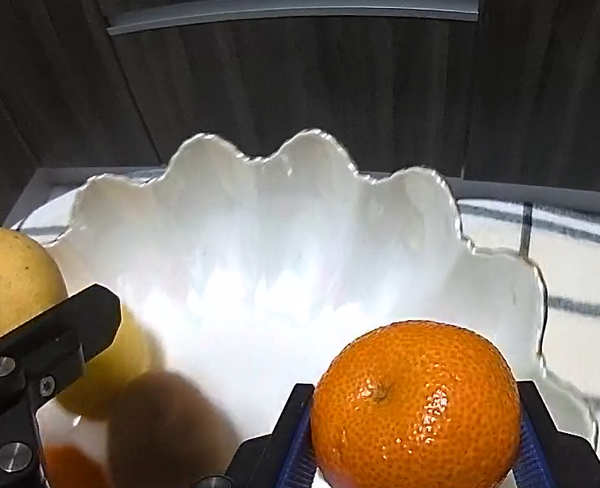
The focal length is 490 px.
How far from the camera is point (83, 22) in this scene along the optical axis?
739mm

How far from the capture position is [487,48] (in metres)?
0.62

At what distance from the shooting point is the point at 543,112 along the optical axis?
0.67 meters

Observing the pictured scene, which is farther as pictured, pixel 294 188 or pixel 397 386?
pixel 294 188

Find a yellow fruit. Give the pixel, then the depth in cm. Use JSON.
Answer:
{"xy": [114, 370], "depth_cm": 21.0}

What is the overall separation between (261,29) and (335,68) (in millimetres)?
129

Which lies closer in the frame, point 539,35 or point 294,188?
point 294,188

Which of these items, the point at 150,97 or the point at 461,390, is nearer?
the point at 461,390

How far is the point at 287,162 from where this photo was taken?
24.9cm

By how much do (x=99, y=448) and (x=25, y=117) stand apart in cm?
100.6

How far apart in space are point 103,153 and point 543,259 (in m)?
0.97

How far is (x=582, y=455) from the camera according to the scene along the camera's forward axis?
7.3cm

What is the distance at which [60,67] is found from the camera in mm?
832

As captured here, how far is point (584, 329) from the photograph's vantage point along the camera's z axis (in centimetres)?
22.4

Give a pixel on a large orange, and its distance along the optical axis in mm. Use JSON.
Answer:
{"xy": [418, 422], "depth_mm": 87}

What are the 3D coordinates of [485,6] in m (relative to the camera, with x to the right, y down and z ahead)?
(0.230, -0.323, 0.568)

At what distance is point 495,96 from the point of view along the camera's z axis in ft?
2.22

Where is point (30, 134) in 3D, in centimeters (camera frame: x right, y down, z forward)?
(-65.0, -25.5, 101.8)

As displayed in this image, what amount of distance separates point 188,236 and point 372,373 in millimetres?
189
